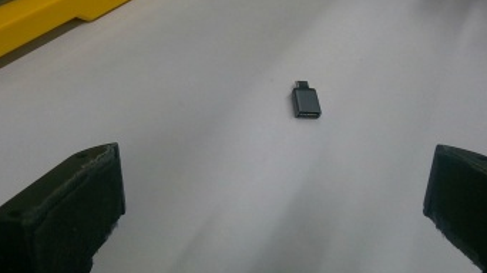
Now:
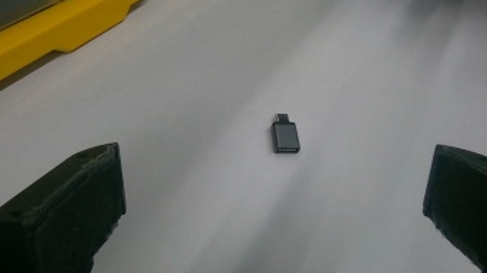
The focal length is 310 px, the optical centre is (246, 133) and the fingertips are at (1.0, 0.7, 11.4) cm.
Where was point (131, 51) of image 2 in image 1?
[151, 22]
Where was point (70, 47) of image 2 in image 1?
[92, 16]
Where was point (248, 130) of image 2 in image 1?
[268, 96]
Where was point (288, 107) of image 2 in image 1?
[307, 76]
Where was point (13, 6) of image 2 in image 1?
out of view
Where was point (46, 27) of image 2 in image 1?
out of view
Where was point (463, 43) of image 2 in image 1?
[480, 20]
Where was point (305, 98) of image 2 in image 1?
[324, 68]
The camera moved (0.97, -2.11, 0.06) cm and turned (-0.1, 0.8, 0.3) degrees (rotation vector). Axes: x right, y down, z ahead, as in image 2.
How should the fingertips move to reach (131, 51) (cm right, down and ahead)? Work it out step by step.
In image 1: (151, 22)
Lens distortion: small
Corrected for the turn = (151, 22) rotated by (0.1, -0.8, -0.3) degrees = (146, 21)
Parallax in y = 21 − 51 = -30 px
Pixels from centre = 21 − 133 = -112 px
Depth = (focal length × move down − pixels from centre × move ahead) / parallax = (310 × (-2.11) − (-112) × 0.06) / (-30) = (-654.1 − (-6.72)) / (-30) = -647.38 / (-30) = 21.6 cm
Right of the camera = (x − centre x) × depth / focal length = (131 − 246) × 21.6 / 310 = -8.0 cm
Down from the camera = (y − centre y) × depth / focal length = (51 − 133) × 21.6 / 310 = -5.7 cm
Offset = (right, down, depth) − fingertips = (-8.0, -5.7, 21.6) − (1.0, 0.7, 11.4) = (-9.0, -6.4, 10.2) cm
Would the fingertips close on that exact spot? no
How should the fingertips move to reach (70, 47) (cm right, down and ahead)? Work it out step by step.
In image 1: (92, 16)
Lens distortion: small
Corrected for the turn = (92, 16) rotated by (0.1, -0.8, -0.3) degrees = (86, 15)
Parallax in y = 15 − 47 = -32 px
Pixels from centre = 15 − 133 = -118 px
Depth = (focal length × move down − pixels from centre × move ahead) / parallax = (310 × (-2.11) − (-118) × 0.06) / (-32) = (-654.1 − (-7.08)) / (-32) = -647.02 / (-32) = 20.2 cm
Right of the camera ≈ -11.6 cm
Down from the camera ≈ -5.7 cm
Offset = (right, down, depth) − fingertips = (-11.6, -5.7, 20.2) − (1.0, 0.7, 11.4) = (-12.6, -6.4, 8.8) cm
Would the fingertips close on that exact spot? no
